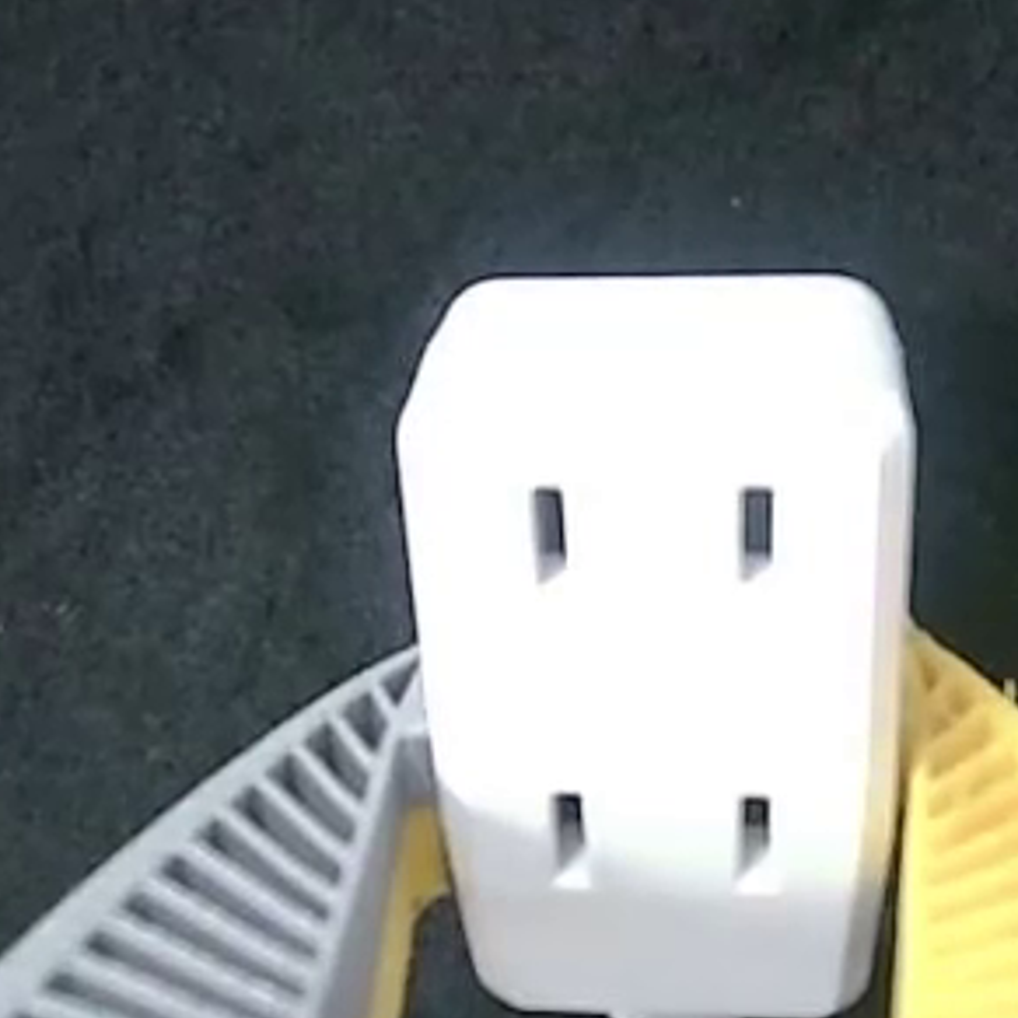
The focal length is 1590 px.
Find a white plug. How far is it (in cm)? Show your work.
Location: (655, 470)
Edge pixels: (425, 657), (900, 657)
Span in pixels = 900 - 425 = 475 px
True span ~ 2.9 cm
Depth = focal length * true span / span in pixels = 1590 * 2.9 / 475 = 9.7 cm
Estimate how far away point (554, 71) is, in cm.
13.3
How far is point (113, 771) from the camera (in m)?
0.144
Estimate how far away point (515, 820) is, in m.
0.105
